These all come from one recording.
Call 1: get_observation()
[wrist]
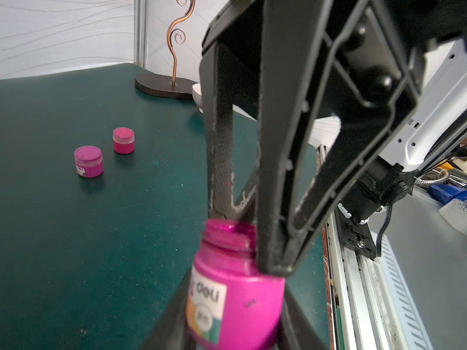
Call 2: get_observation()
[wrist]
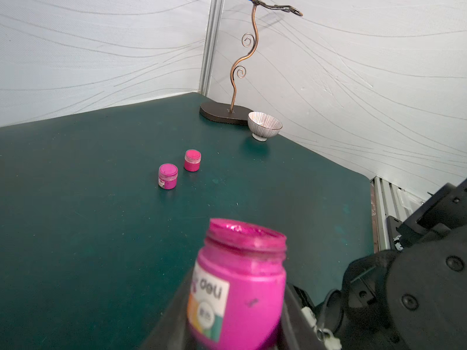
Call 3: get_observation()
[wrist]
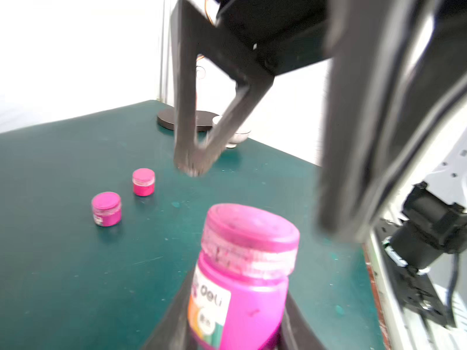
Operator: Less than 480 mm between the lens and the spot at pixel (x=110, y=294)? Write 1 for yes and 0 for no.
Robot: 1
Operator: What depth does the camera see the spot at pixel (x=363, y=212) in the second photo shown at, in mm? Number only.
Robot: 474
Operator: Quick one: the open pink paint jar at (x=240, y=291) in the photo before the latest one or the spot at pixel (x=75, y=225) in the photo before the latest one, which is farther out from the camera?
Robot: spot at pixel (x=75, y=225) in the photo before the latest one
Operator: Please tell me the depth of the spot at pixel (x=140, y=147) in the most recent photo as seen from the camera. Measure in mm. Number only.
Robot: 450
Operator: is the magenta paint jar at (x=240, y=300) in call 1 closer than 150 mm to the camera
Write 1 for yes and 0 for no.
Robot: 1
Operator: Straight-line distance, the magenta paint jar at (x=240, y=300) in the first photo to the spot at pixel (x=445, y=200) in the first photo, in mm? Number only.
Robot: 866
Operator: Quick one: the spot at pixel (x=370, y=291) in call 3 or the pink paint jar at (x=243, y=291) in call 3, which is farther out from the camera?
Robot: spot at pixel (x=370, y=291) in call 3
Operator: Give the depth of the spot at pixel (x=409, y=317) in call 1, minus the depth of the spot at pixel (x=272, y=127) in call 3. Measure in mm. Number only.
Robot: -347
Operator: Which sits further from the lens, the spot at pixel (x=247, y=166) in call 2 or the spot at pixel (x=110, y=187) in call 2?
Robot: spot at pixel (x=247, y=166) in call 2
